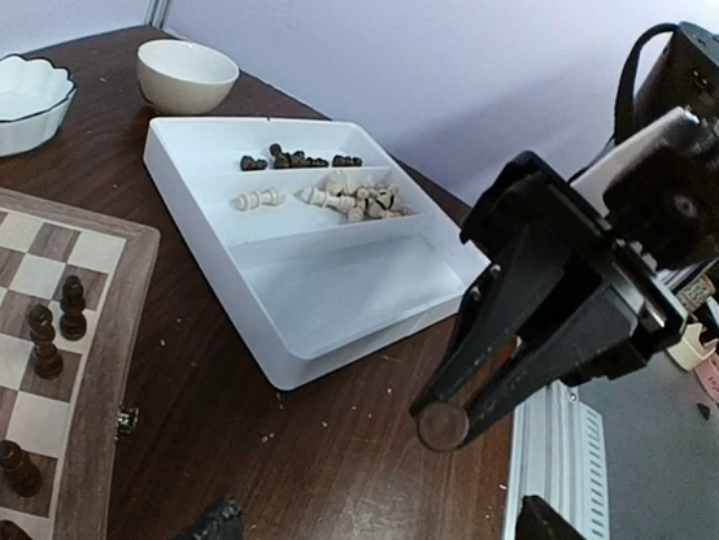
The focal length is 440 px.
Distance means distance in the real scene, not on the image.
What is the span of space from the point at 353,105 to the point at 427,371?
18.42 inches

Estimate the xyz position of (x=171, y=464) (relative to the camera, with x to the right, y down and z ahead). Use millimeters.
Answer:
(-105, 106, 211)

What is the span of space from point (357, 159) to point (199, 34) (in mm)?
424

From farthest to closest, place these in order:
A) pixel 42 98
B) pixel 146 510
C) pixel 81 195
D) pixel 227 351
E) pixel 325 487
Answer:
1. pixel 42 98
2. pixel 81 195
3. pixel 227 351
4. pixel 325 487
5. pixel 146 510

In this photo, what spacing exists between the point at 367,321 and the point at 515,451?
0.169 meters

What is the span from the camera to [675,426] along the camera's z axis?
488 mm

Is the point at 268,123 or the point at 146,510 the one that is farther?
the point at 268,123

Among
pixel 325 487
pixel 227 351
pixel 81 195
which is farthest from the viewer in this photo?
pixel 81 195

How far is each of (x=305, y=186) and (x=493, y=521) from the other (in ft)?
1.140

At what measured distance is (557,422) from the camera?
37.7 centimetres

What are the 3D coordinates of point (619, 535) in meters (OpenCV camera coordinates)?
(0.242, 0.246, 0.304)

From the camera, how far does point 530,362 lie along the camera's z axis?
0.440 feet

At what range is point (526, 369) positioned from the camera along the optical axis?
0.439 feet

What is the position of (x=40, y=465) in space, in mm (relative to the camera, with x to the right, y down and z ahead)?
(-153, 90, 156)

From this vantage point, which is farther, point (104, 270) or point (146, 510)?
point (104, 270)

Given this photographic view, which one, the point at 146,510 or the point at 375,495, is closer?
the point at 146,510

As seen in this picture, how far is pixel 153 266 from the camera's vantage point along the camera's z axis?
0.289 meters

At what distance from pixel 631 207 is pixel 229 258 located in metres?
0.238

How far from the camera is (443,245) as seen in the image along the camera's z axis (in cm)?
47.6

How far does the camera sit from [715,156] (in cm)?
7.2

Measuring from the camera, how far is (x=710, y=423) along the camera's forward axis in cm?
55.7

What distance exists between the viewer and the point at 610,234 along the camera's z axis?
14.5 centimetres

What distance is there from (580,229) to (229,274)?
0.219 metres
